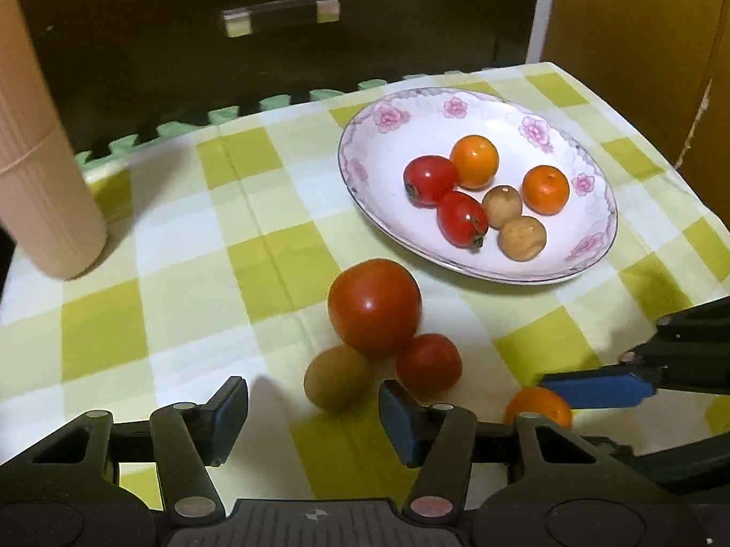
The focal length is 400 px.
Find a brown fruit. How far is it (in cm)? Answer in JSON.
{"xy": [337, 377], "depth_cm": 16.4}
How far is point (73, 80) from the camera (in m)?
0.248
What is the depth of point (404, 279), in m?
0.173
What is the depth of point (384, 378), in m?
0.183
